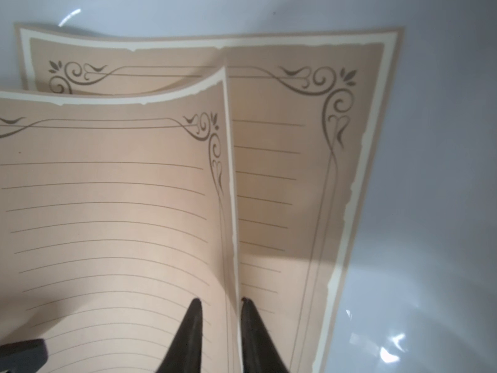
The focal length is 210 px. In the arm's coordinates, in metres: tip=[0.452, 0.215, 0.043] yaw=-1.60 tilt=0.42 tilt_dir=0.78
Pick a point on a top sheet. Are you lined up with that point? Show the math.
Top sheet: at (110, 210)
Spot straight below the gripper: (235, 274)
Offset right in the picture ≈ -0.073 m
Offset up in the picture ≈ 0.033 m
Picture right, in the arm's axes = (cos(yaw), sin(yaw)) = (cos(-1.60), sin(-1.60)) = (-0.029, -1.000)
Picture up, in the arm's axes = (-sin(yaw), cos(yaw)) = (1.000, -0.029)
Move = offset right · picture right + offset up · picture up = -0.073 · (-0.029, -1.000) + 0.033 · (1.000, -0.029) = (0.035, 0.072) m
Target = tip + move = (0.452, 0.215) + (0.035, 0.072) = (0.487, 0.287) m
Distance to move = √(0.035² + 0.072²) = 0.080 m
Lined up (within 0.02 m)? 0.080 ≥ 0.02, so no
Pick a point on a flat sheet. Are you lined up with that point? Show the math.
Flat sheet: at (293, 161)
Spot straight below the gripper: (235, 274)
Offset right in the picture ≈ 0.027 m
Offset up in the picture ≈ 0.061 m
Picture right, in the arm's axes = (cos(yaw), sin(yaw)) = (cos(-1.60), sin(-1.60)) = (-0.029, -1.000)
Picture up, in the arm's axes = (-sin(yaw), cos(yaw)) = (1.000, -0.029)
Move = offset right · picture right + offset up · picture up = 0.027 · (-0.029, -1.000) + 0.061 · (1.000, -0.029) = (0.060, -0.029) m
Target = tip + move = (0.452, 0.215) + (0.060, -0.029) = (0.512, 0.186) m
Distance to move = √(0.060² + (-0.029)²) = 0.067 m
Lined up (within 0.02 m)? 0.067 ≥ 0.02, so no
